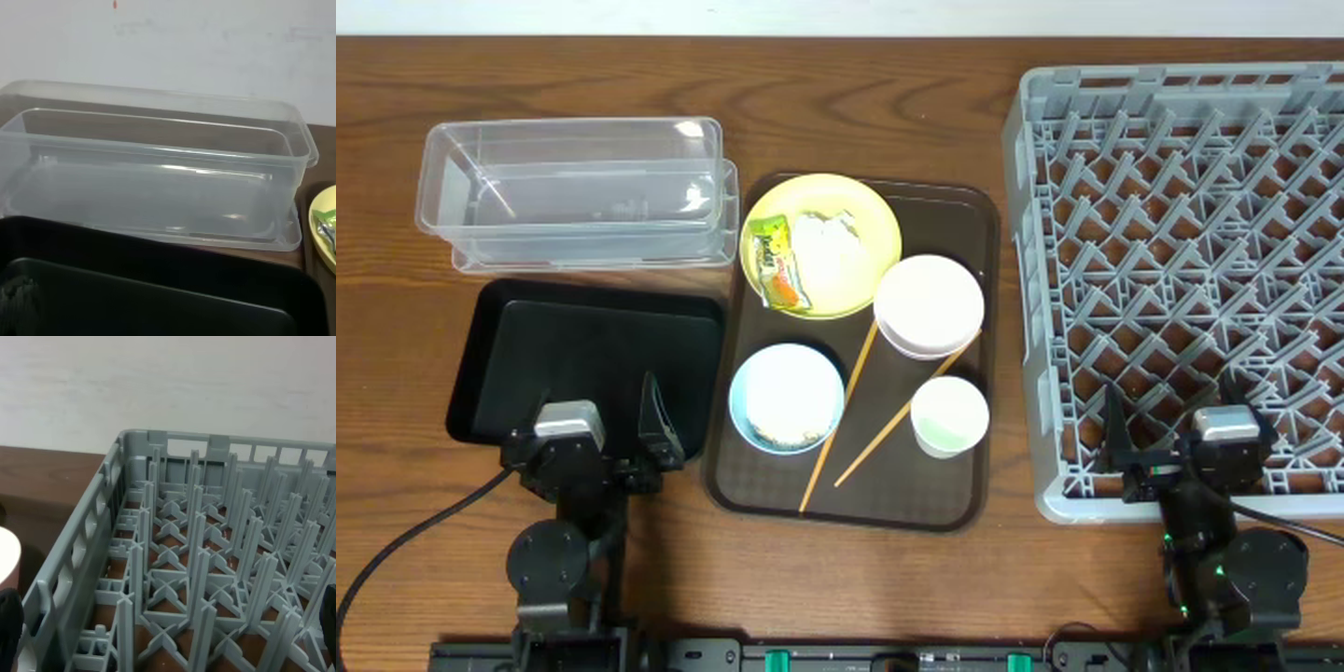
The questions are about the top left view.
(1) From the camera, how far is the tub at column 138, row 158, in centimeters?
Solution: roughly 30.1 centimetres
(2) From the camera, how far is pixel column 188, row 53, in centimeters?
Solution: roughly 57.4 centimetres
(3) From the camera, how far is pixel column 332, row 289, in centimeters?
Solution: roughly 29.4 centimetres
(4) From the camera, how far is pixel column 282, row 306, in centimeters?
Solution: roughly 27.6 centimetres
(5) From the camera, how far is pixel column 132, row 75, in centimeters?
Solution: roughly 61.1 centimetres
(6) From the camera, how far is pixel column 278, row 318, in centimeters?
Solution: roughly 27.2 centimetres
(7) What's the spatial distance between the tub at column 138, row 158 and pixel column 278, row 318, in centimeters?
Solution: roughly 17.3 centimetres
